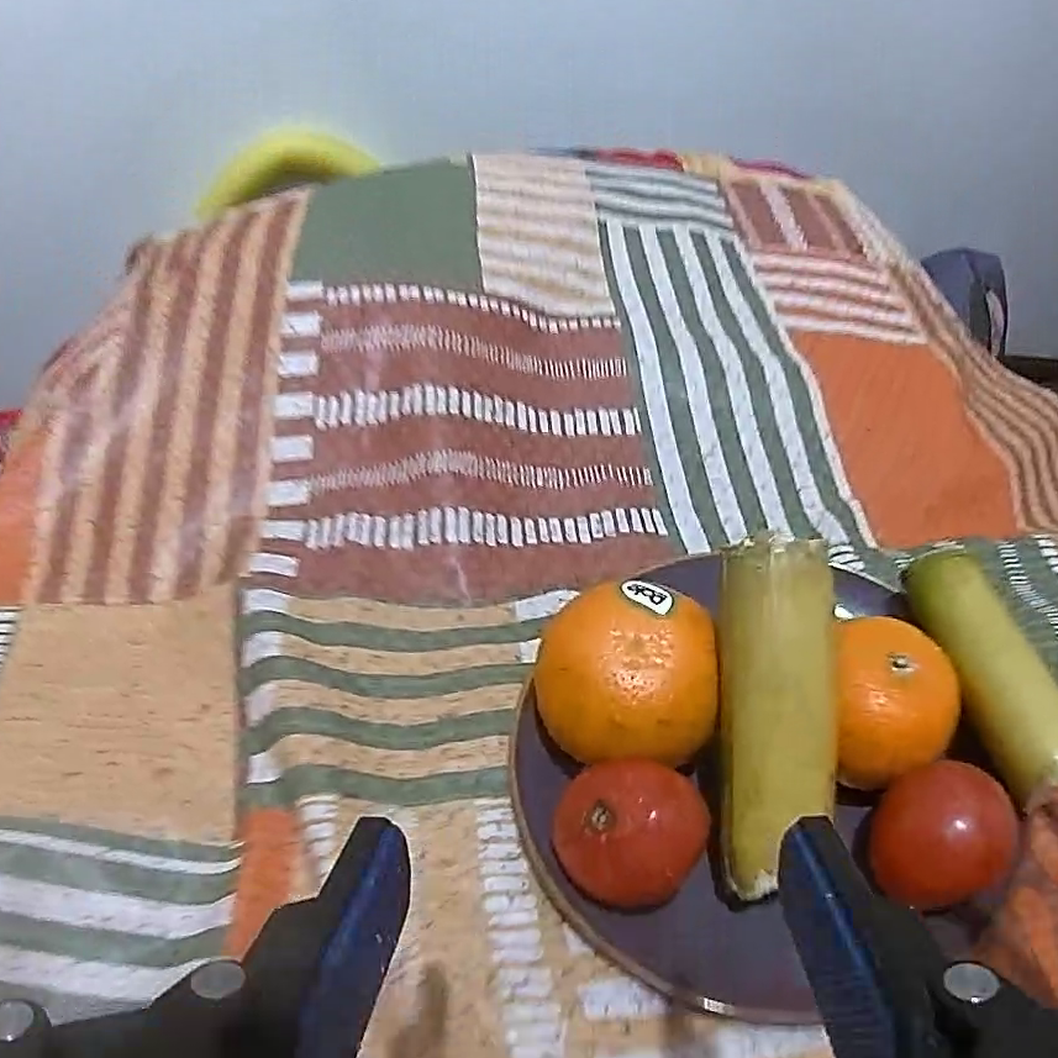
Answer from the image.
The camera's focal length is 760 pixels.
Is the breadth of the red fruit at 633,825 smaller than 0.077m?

Yep

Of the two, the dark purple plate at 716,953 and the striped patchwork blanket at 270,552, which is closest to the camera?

The dark purple plate

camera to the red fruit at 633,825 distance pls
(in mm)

213mm

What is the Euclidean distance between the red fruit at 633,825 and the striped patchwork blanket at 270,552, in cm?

20.6cm

